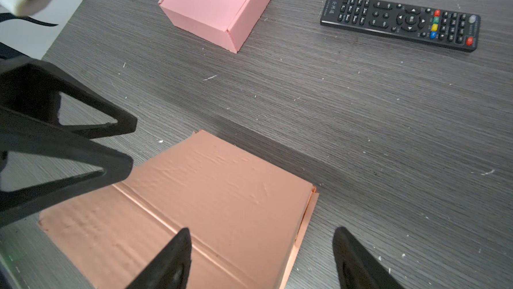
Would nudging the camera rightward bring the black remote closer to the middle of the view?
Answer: Yes.
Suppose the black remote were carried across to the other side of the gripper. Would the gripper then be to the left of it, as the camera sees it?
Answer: No.
